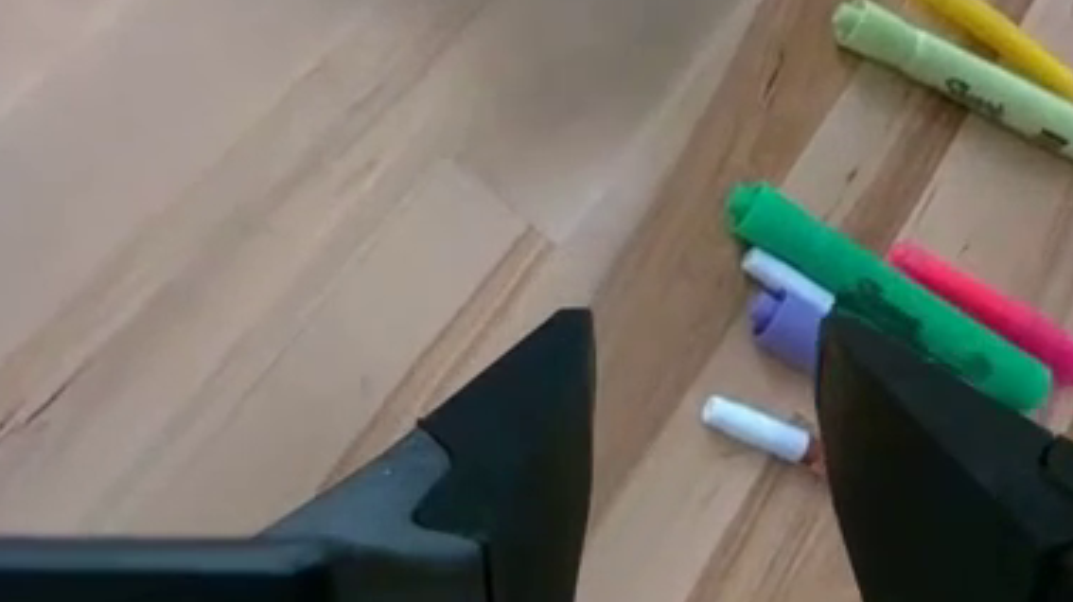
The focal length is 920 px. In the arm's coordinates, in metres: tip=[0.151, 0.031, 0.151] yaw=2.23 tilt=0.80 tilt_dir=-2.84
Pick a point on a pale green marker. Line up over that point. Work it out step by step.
Pale green marker: at (875, 35)
Going straight down, the gripper lands at: (481, 482)
Gap right in the picture: about 0.127 m
Gap up in the picture: about 0.153 m
Picture right, in the arm's axes = (cos(yaw), sin(yaw)) = (cos(2.23), sin(2.23)) = (-0.612, 0.790)
Picture up, in the arm's axes = (-sin(yaw), cos(yaw)) = (-0.790, -0.612)
Move = gap right * picture right + gap up * picture up = 0.127 * (-0.612, 0.790) + 0.153 * (-0.790, -0.612) = (-0.199, 0.007) m
New position = tip + move = (0.151, 0.031) + (-0.199, 0.007) = (-0.048, 0.038) m
Length of the move = sqrt((-0.199)^2 + 0.007^2) = 0.199 m
Lined up already (within 0.02 m)? 0.199 >= 0.02, so no
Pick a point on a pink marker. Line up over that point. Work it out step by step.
Pink marker: at (1026, 330)
Going straight down, the gripper lands at: (481, 482)
Gap right in the picture: about 0.181 m
Gap up in the picture: about 0.053 m
Picture right, in the arm's axes = (cos(yaw), sin(yaw)) = (cos(2.23), sin(2.23)) = (-0.612, 0.790)
Picture up, in the arm's axes = (-sin(yaw), cos(yaw)) = (-0.790, -0.612)
Move = gap right * picture right + gap up * picture up = 0.181 * (-0.612, 0.790) + 0.053 * (-0.790, -0.612) = (-0.153, 0.111) m
New position = tip + move = (0.151, 0.031) + (-0.153, 0.111) = (-0.002, 0.142) m
Length of the move = sqrt((-0.153)^2 + 0.111^2) = 0.189 m
Lined up already (within 0.02 m)? 0.189 >= 0.02, so no
